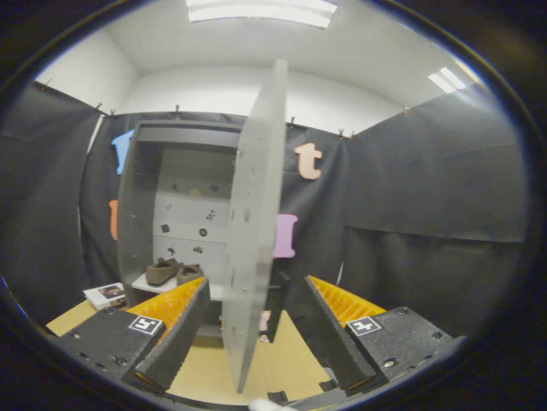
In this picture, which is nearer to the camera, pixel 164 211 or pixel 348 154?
pixel 164 211

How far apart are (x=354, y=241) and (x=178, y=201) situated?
108.8cm

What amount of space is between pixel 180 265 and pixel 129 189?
0.434m

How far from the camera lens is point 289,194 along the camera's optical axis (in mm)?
1238

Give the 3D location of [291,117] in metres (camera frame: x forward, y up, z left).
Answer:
(1.335, 0.803, -0.160)

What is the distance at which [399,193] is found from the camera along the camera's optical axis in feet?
2.661

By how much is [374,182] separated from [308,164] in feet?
1.580

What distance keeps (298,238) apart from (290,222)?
0.139 m

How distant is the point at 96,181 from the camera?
89.9 centimetres

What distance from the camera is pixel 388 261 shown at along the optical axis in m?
0.824

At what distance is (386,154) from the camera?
2.990 feet

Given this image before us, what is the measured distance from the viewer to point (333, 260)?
1238mm

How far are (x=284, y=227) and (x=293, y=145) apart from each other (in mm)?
664

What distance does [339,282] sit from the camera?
1.195 metres

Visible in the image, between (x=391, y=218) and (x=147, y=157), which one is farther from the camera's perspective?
(x=391, y=218)

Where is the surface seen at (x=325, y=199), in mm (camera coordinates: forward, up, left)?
(1294, 50, -367)

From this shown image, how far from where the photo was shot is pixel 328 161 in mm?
1299

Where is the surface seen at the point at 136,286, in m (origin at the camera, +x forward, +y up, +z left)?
(0.479, -0.337, 0.489)

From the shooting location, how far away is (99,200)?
90.6 centimetres

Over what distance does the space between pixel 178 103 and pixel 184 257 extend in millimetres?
1460

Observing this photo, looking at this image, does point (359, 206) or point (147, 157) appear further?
point (359, 206)
